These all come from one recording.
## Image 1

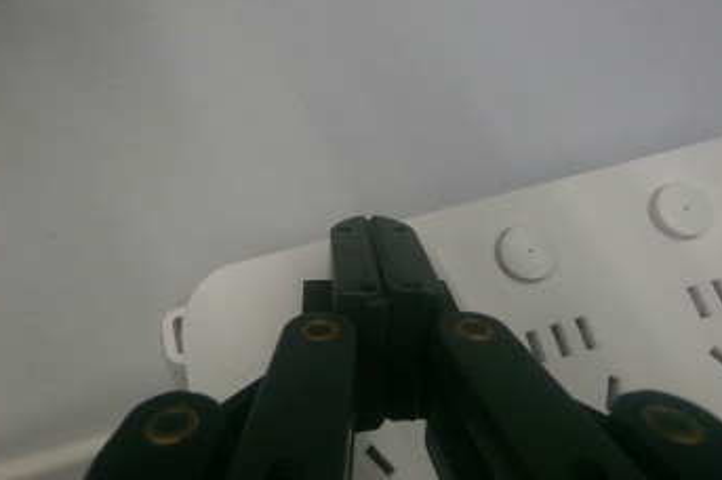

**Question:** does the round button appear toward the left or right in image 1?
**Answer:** Right

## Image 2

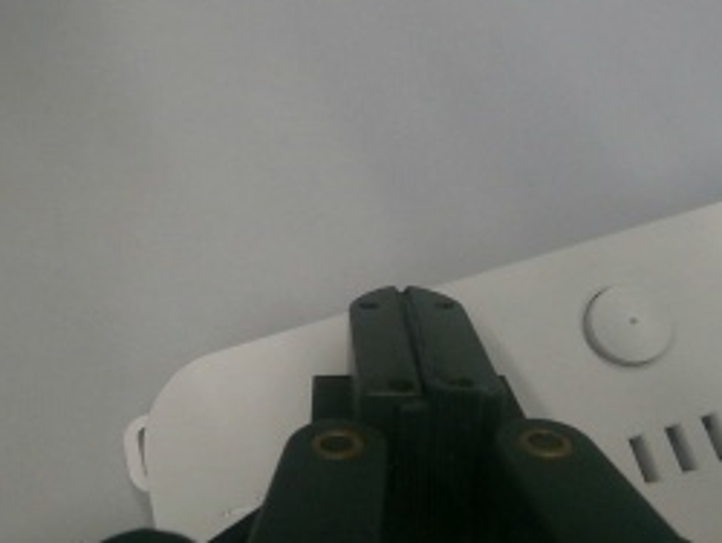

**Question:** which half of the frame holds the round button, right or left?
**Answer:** Right

